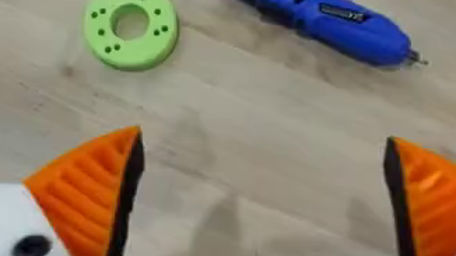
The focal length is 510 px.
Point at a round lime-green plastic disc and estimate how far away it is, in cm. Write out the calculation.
Pixel: (129, 55)
Endpoints: (84, 25), (176, 25)
Size in the image = 176 - 84 = 92 px
True size ~ 8.8 cm
Depth = focal length * true size / size in the image = 510 * 8.8 / 92 = 48.8 cm
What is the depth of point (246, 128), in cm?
50.0
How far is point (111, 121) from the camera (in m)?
0.494
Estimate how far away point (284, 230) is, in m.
0.480
